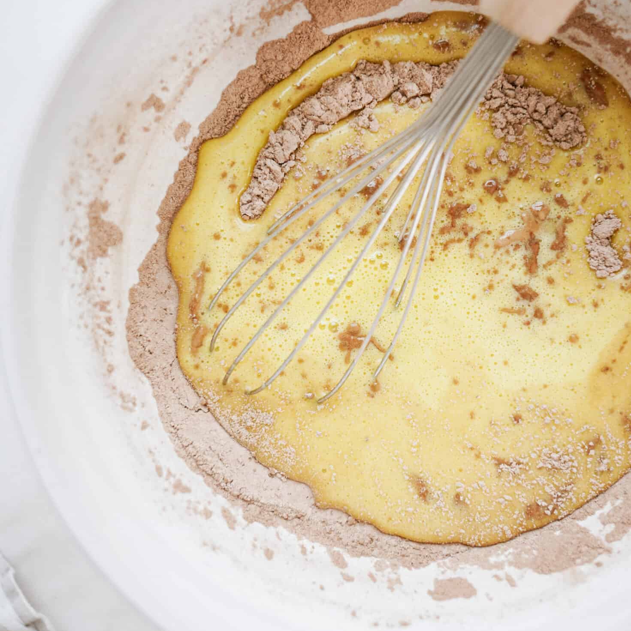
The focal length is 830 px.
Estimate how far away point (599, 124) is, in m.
0.26
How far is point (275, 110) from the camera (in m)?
0.26
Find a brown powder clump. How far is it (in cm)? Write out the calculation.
Position in the image: (336, 110)
Opposite edges: (240, 200), (452, 61)
Size in the image = sqrt((452 - 240)^2 + (200 - 61)^2) = 254 px
Physical size: about 8.0 cm
Distance = focal length * physical size / size in the image = 830 * 8.0 / 254 = 26.1 cm
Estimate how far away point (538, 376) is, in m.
0.27
